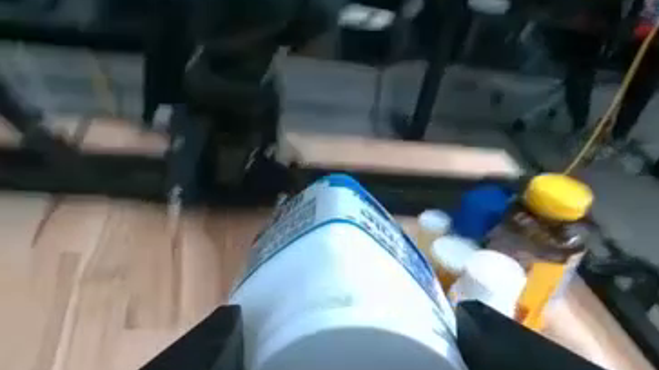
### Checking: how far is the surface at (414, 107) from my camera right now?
Looks like 280.3 centimetres.

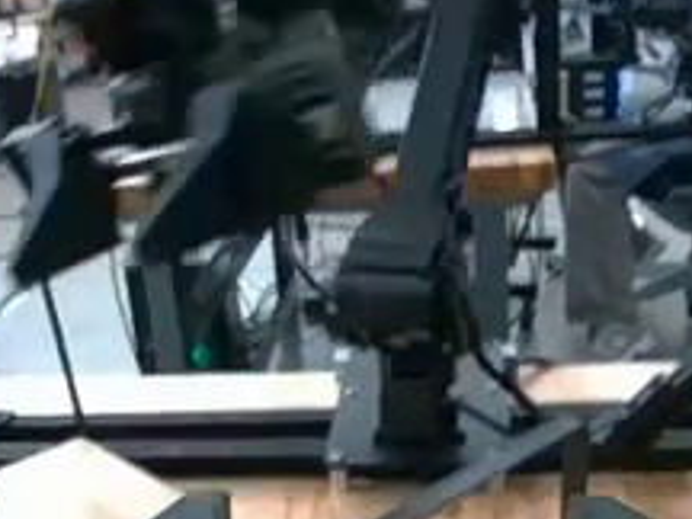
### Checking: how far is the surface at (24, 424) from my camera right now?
Looks like 78.6 centimetres.

